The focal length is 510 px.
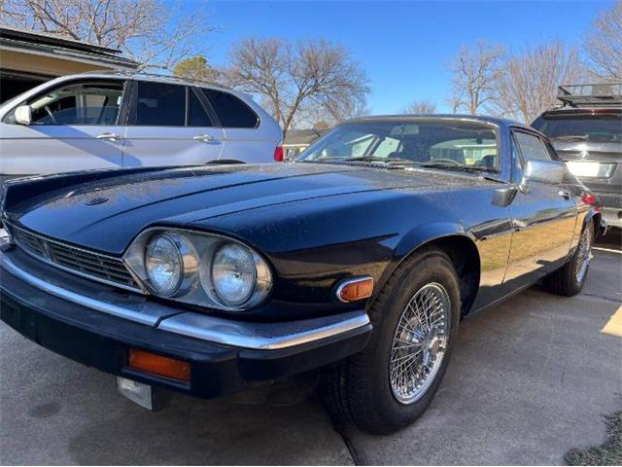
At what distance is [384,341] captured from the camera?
191cm

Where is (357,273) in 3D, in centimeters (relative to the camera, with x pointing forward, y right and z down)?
(178, 16, 14)

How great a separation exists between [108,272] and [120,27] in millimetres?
12468

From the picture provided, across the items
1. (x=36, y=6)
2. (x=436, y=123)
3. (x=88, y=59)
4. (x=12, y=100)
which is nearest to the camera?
(x=436, y=123)

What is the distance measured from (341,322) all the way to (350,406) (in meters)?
0.43

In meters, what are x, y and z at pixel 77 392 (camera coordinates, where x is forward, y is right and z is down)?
(2.36, -1.08, 0.73)

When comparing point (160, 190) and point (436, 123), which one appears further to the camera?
point (436, 123)

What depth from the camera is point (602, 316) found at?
3.96 metres

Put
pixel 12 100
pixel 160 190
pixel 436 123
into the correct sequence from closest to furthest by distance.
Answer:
1. pixel 160 190
2. pixel 436 123
3. pixel 12 100

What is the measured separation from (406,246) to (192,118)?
14.6 feet

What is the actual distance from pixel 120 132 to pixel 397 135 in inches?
124

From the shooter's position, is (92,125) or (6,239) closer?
(6,239)

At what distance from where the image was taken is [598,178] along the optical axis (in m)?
6.09

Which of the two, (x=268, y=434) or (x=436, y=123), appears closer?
(x=268, y=434)

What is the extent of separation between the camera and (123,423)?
2133mm

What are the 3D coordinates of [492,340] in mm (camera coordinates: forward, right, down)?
(3314, 1172, 688)

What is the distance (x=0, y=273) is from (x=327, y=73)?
32.4m

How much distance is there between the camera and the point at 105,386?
242cm

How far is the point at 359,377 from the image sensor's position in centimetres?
187

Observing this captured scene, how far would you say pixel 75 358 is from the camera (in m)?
1.71

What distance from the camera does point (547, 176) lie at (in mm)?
3068

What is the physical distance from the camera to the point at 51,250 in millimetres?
2043

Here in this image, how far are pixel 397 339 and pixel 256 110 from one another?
478cm
